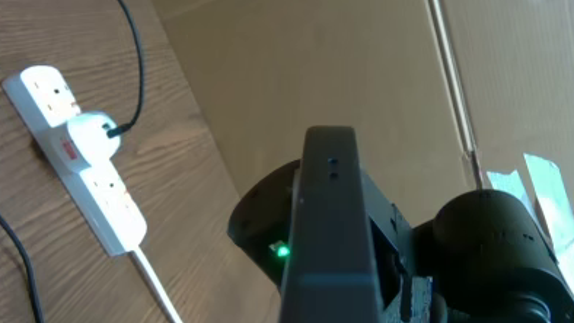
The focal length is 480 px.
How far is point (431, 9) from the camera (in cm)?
74.5
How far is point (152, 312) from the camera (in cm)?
56.5
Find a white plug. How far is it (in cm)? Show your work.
Position in the image: (70, 133)
Endpoints: (35, 68), (142, 237)
Size in pixels = √((142 - 35)² + (237 - 68)²) = 200 px
Physical size ≈ 20.0 cm
Depth = focal length × physical size / size in pixels = 480 × 20.0 / 200 = 48.0 cm
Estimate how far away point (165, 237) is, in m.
0.63
